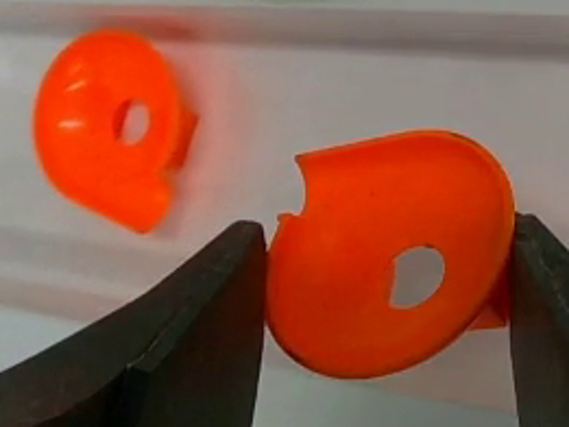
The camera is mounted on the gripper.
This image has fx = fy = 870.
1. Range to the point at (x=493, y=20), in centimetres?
18.7
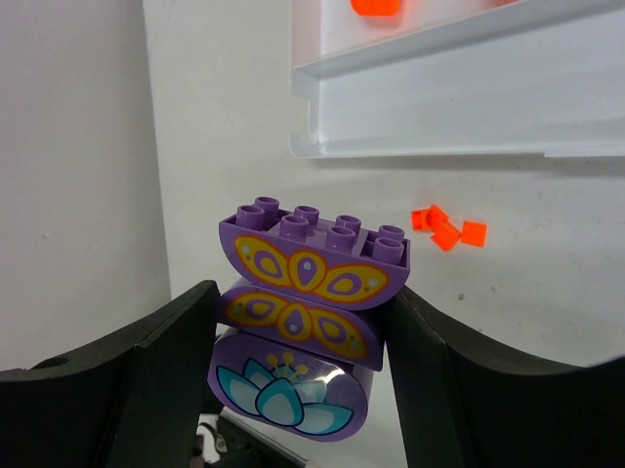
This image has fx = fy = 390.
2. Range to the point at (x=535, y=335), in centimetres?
24.6
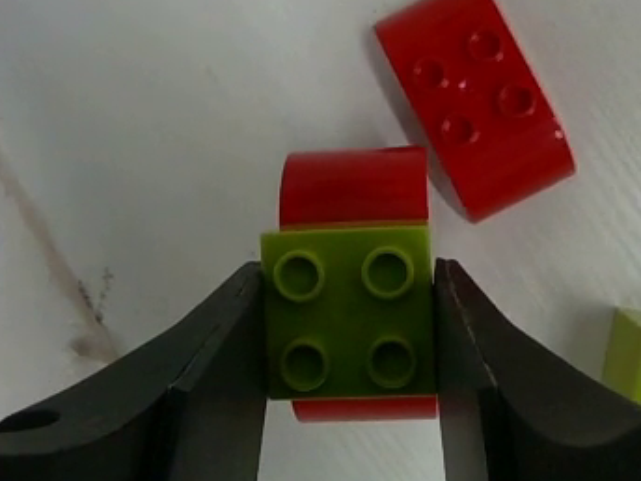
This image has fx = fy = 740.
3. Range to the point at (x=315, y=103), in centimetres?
21.0
